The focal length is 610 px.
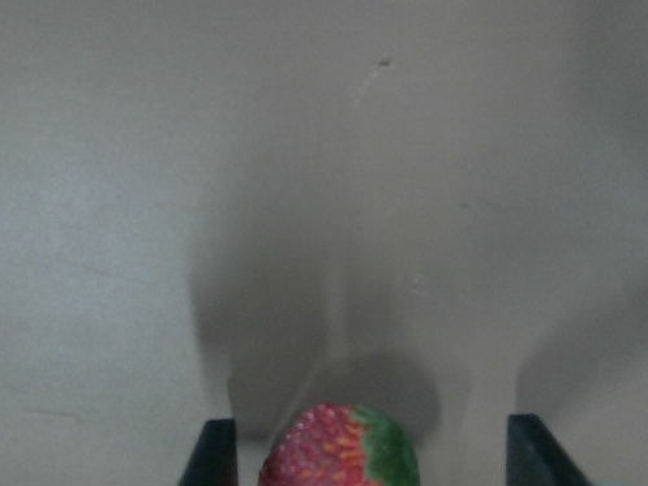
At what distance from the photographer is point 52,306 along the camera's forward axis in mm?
141

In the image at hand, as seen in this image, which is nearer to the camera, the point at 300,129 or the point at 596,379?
the point at 300,129

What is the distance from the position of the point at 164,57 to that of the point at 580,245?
0.103 metres

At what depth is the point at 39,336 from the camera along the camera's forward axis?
0.144 metres

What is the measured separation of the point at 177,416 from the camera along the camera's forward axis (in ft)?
0.502

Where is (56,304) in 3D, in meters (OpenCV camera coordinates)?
(-0.062, 0.014, 0.141)

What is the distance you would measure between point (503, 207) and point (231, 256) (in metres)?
0.064

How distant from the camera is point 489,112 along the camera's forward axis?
131mm

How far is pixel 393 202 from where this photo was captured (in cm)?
13.7

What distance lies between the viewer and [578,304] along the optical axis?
148mm

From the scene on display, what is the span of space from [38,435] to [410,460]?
9.2 centimetres

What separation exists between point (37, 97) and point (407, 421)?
0.116 metres

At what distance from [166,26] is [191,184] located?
0.033 m

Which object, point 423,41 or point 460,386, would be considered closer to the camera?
point 423,41

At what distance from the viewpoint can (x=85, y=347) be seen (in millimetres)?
145

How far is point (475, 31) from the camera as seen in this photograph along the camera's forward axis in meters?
0.126

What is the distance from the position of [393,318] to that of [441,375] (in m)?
0.021

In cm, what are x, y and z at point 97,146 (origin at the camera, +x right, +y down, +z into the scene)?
(-4.9, -2.1, 12.9)

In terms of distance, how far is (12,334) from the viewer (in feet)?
0.470

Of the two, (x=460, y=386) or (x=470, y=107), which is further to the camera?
(x=460, y=386)

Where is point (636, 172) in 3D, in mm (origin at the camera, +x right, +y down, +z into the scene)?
(72, -16, 138)
